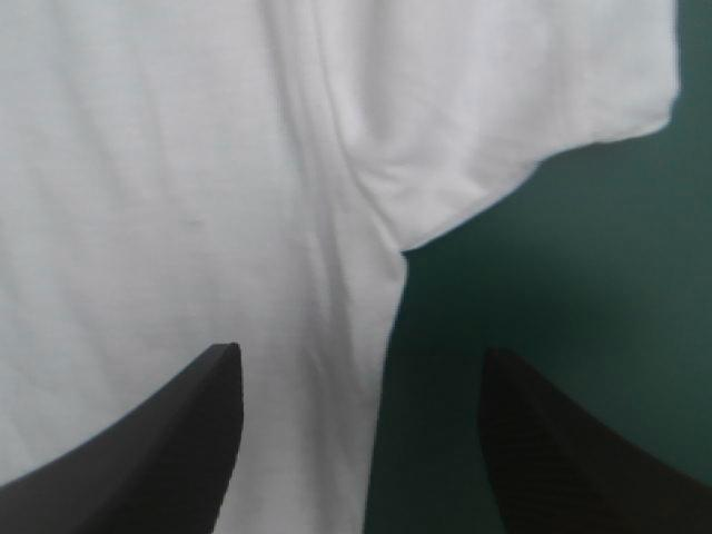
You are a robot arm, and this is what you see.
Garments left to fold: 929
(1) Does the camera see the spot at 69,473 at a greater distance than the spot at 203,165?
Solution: Nope
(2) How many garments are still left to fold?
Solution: 929 garments
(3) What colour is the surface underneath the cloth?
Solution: The surface is dark green.
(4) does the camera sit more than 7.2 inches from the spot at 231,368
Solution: Nope
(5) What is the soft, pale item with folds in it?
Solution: It is a piece of fabric that looks like a T-shirt.
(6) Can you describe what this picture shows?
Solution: A white cloth garment, which looks like a T-shirt, lies on a dark green surface, with two dark gripper fingers at the bottom of the view.
